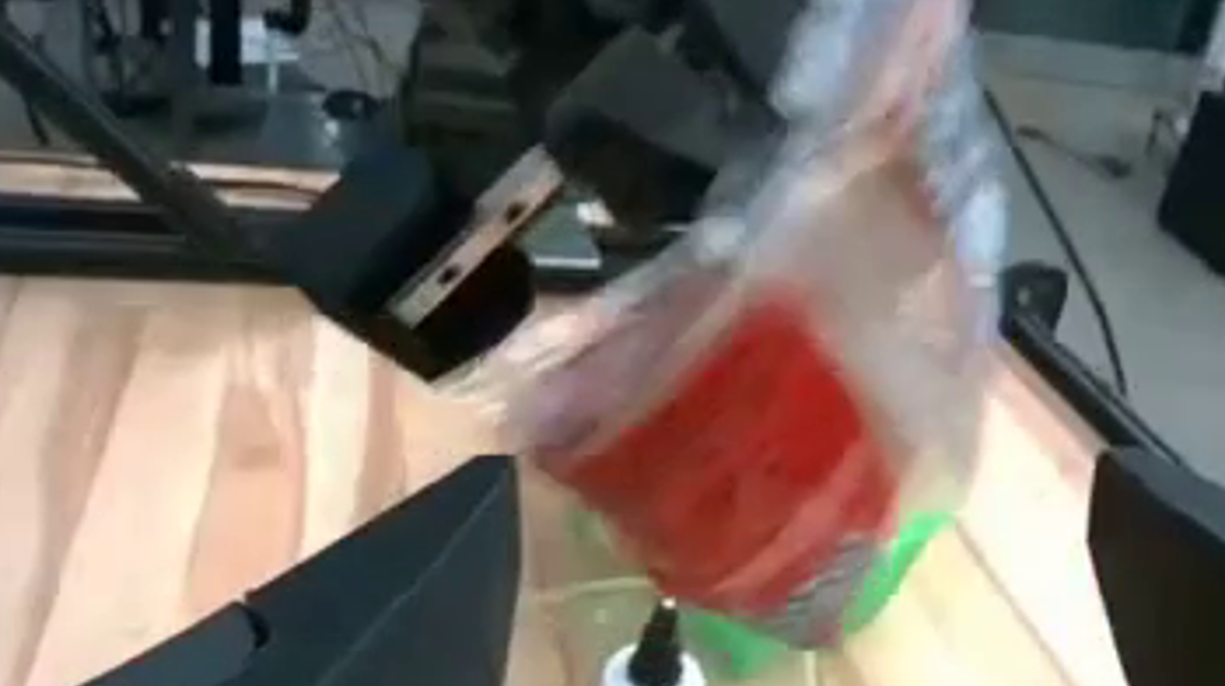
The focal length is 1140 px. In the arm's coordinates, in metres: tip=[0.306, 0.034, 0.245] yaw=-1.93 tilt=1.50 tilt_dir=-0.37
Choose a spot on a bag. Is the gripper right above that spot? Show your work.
Bag: at (785, 404)
Going straight down, the gripper lands: below the picture
Offset right in the picture ≈ 0.000 m
Offset up in the picture ≈ 0.051 m
Picture right, in the arm's axes = (cos(yaw), sin(yaw)) = (cos(-1.93), sin(-1.93)) = (-0.352, -0.936)
Picture up, in the arm's axes = (-sin(yaw), cos(yaw)) = (0.936, -0.352)
Move = offset right × picture right + offset up × picture up = 0.000 × (-0.352, -0.936) + 0.051 × (0.936, -0.352) = (0.048, -0.018) m
Goal = tip + move = (0.306, 0.034) + (0.048, -0.018) = (0.354, 0.016) m
Length of the move = √(0.048² + (-0.018)²) = 0.051 m
Lined up (within 0.02 m)? 0.051 ≥ 0.02, so no
